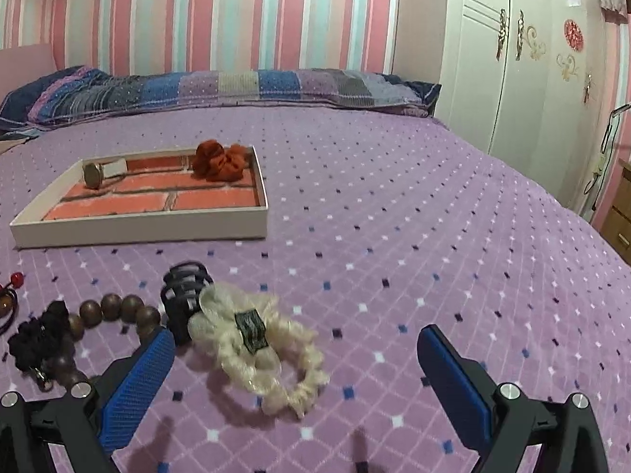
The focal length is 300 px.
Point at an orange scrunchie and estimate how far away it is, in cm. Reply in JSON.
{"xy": [212, 164], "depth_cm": 41.7}
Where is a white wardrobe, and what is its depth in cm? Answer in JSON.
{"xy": [494, 37], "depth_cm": 92.7}
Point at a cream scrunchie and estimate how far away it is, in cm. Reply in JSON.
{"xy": [214, 331], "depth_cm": 15.6}
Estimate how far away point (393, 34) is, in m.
1.440
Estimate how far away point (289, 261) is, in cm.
28.1
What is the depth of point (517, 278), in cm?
26.4
